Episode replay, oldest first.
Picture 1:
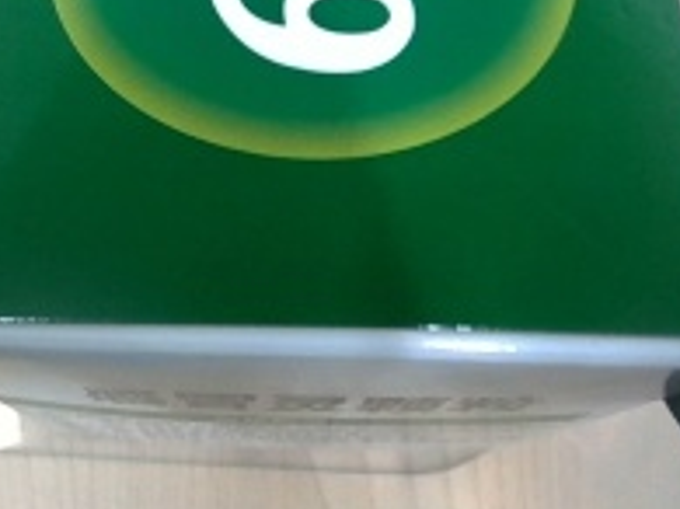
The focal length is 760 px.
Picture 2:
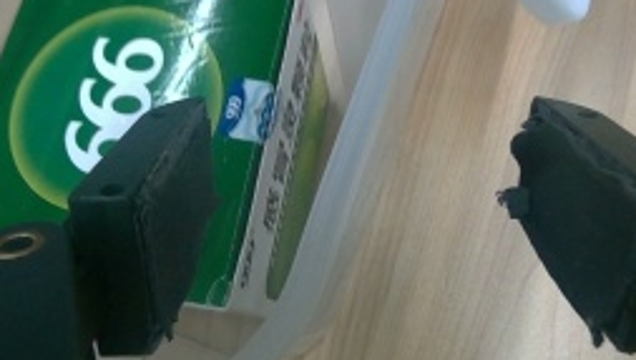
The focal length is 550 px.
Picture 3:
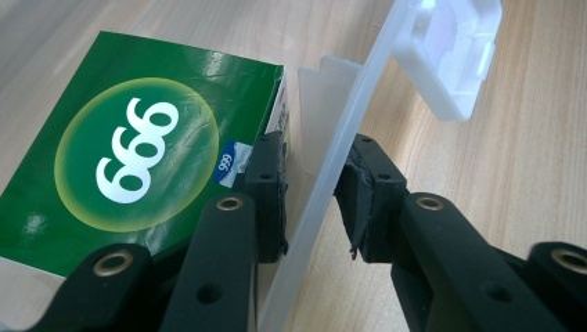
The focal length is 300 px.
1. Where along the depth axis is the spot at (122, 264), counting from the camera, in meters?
roughly 0.059m
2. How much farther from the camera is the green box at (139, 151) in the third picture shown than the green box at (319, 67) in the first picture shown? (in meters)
0.024m
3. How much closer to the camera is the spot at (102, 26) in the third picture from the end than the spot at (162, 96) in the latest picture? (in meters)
0.032m
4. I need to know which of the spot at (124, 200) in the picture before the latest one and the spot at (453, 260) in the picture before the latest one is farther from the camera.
the spot at (453, 260) in the picture before the latest one
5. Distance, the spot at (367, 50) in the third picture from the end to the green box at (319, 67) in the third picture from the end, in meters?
roughly 0.005m
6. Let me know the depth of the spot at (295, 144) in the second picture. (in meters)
roughly 0.147m
